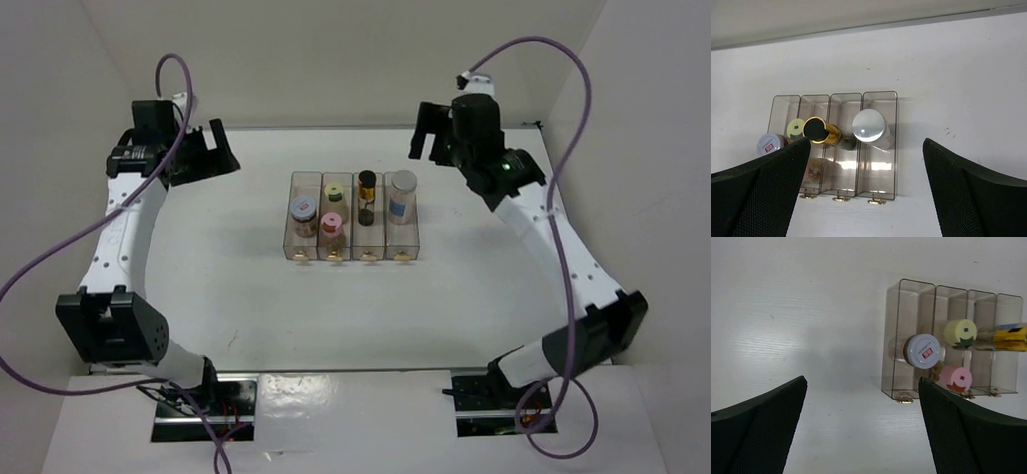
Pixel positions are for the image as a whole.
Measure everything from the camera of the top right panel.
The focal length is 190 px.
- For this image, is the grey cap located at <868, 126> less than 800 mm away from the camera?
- yes
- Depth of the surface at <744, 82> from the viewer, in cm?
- Looking through the camera, the surface at <744, 82> is about 60.9 cm away.
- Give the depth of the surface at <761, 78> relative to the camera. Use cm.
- Along the camera's viewing axis, the surface at <761, 78> is 59.7 cm out.
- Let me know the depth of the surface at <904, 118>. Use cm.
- The z-distance from the camera to the surface at <904, 118> is 47.0 cm.
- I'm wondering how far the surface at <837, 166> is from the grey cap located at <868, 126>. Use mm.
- The estimated distance from the surface at <837, 166> to the grey cap located at <868, 126> is 204 mm.
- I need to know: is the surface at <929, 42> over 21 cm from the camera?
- yes
